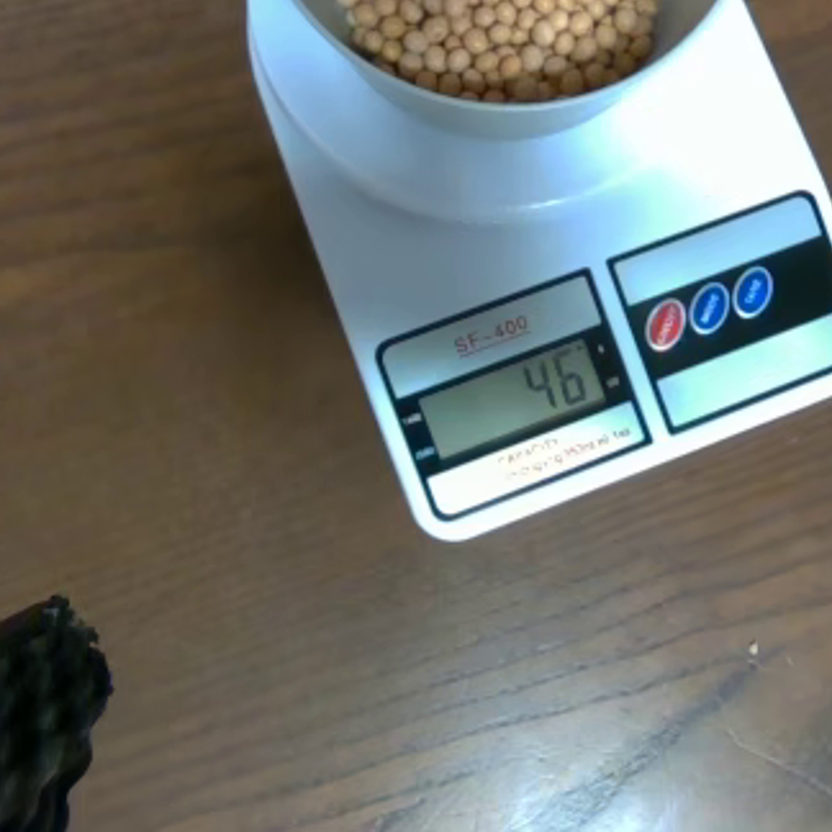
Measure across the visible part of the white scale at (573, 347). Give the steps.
Real size ≈ 15.2 cm
Edges: (318, 255), (779, 87)
Size in the image = √((779 - 318)² + (255 - 87)²) = 491 px
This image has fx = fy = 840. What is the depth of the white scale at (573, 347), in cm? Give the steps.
Distance = focal length · real size / size in the image = 840 · 15.2 / 491 = 26.0 cm
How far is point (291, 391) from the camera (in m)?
0.260
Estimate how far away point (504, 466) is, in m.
0.247
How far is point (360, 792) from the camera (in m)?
0.246
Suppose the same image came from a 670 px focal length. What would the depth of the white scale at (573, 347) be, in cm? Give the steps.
Distance = focal length · real size / size in the image = 670 · 15.2 / 491 = 20.7 cm
